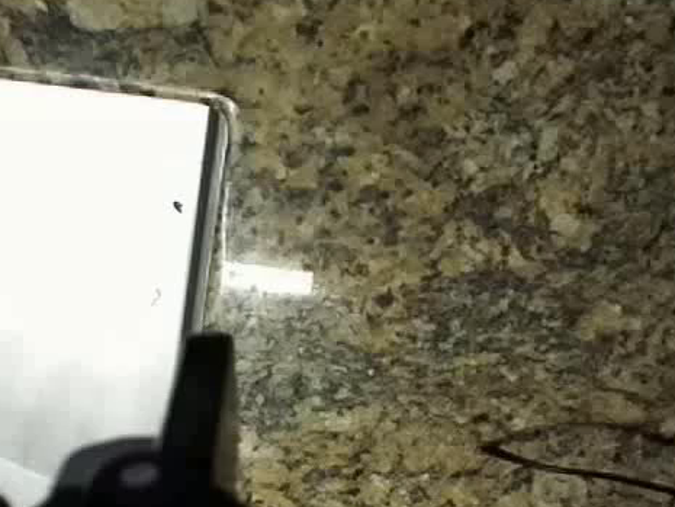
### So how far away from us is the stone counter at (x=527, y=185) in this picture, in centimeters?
56.6

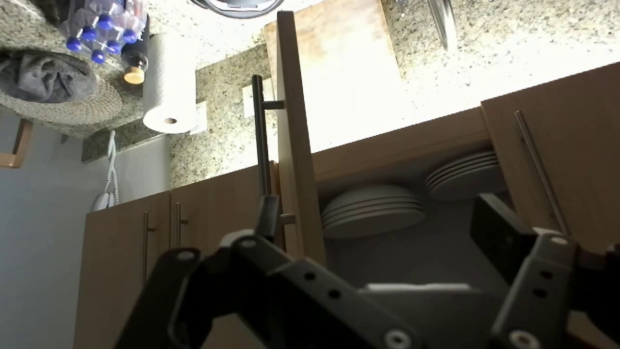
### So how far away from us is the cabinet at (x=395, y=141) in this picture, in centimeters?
66.1

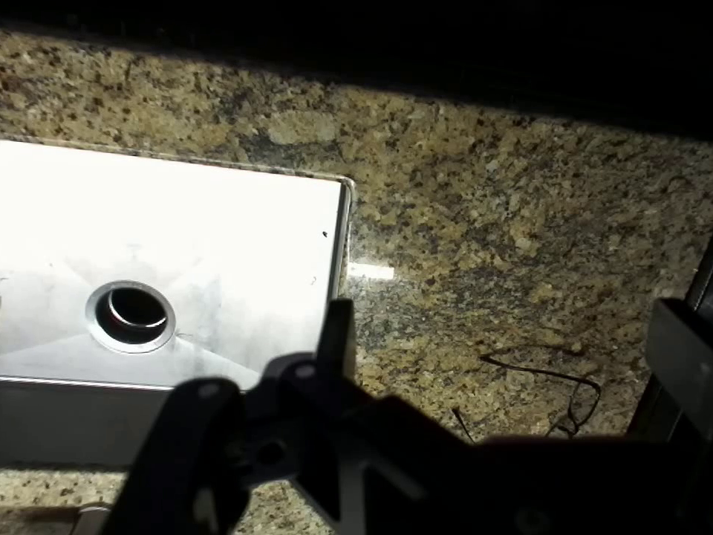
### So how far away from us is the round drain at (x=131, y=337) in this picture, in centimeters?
72.9

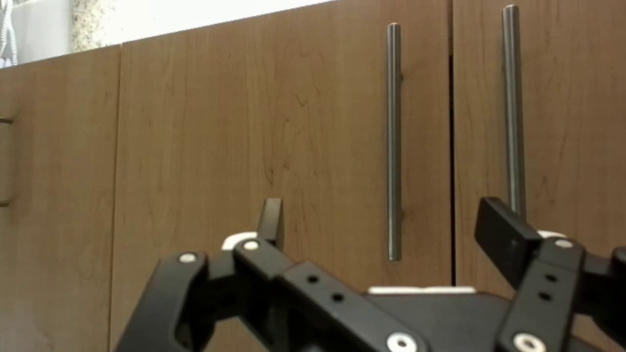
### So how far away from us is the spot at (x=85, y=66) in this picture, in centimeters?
50.2

